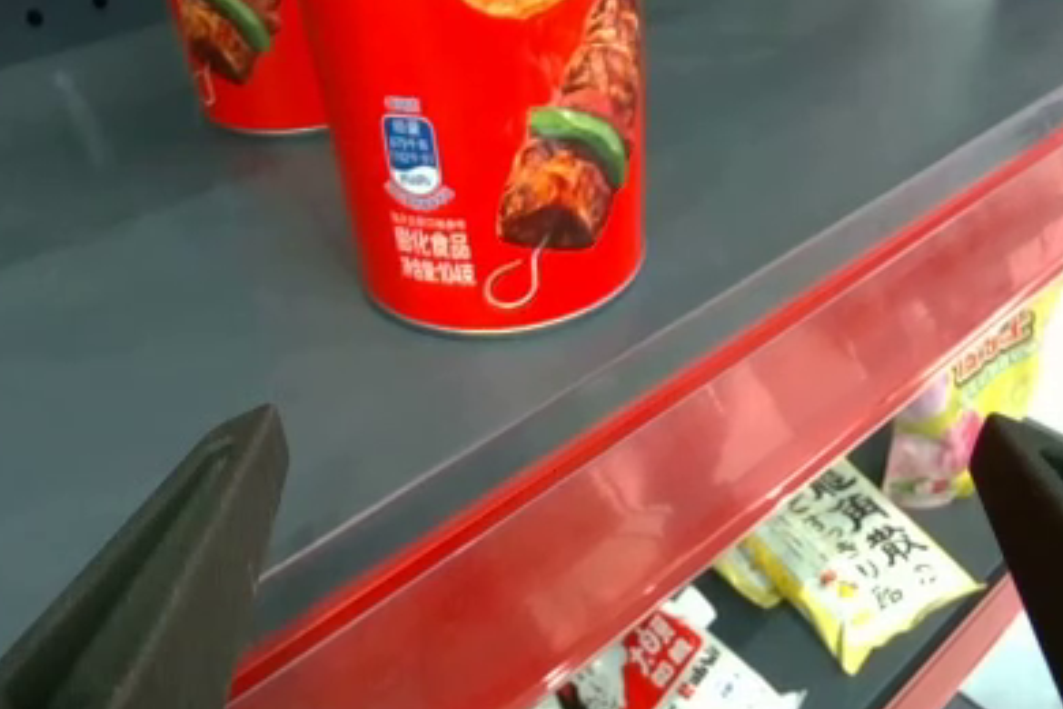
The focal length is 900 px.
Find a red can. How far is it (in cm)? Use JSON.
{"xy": [489, 126], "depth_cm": 16.3}
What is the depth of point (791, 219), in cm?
22.4
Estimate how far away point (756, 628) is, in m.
0.634
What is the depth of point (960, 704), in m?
1.032
